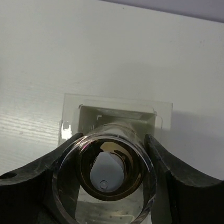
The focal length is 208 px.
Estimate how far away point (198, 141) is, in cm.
32.1
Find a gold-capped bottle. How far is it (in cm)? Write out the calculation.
Position in the image: (104, 173)
Edge pixels: (57, 206), (150, 161)
Size in the image = √((150 - 57)² + (206 - 161)²) = 103 px
Physical size ≈ 4.8 cm
Depth = focal length × physical size / size in the image = 208 × 4.8 / 103 = 9.7 cm
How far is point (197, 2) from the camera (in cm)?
30.6
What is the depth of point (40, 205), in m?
0.07
